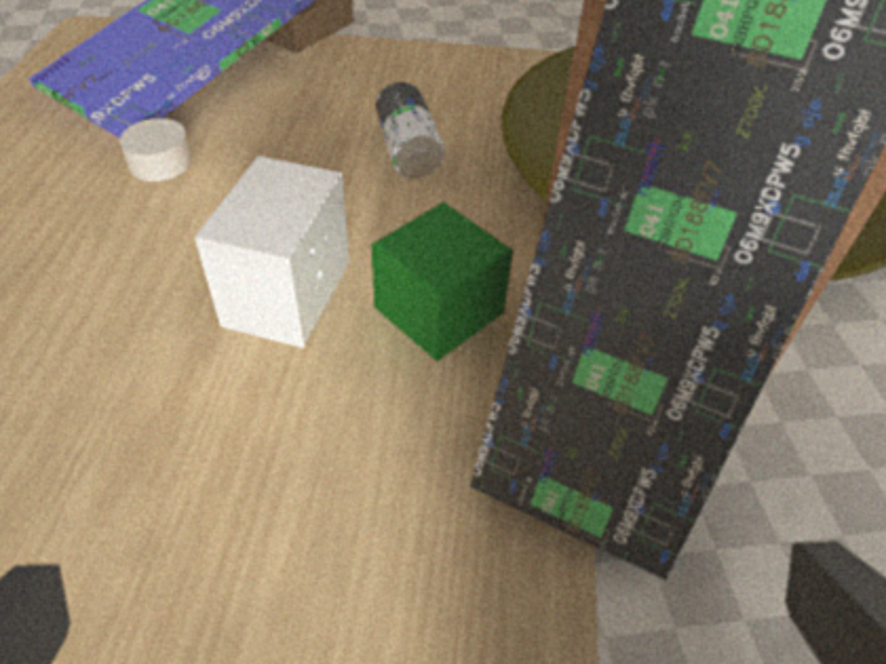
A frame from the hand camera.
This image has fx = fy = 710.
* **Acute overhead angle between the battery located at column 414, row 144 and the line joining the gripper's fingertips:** 79°
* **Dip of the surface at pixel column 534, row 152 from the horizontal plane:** 32°
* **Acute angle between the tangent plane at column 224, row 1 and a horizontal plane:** 10°
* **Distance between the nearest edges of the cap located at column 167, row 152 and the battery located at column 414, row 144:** 4.8 in
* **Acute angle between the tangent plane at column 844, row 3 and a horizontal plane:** 69°
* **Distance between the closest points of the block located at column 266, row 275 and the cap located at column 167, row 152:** 3.7 in
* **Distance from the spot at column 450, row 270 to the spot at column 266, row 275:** 3.3 in
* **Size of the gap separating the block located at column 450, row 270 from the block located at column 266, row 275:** 1.0 in
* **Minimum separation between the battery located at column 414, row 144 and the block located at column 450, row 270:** 3.1 in
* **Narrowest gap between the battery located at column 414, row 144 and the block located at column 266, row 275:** 3.0 in
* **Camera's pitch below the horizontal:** 50°
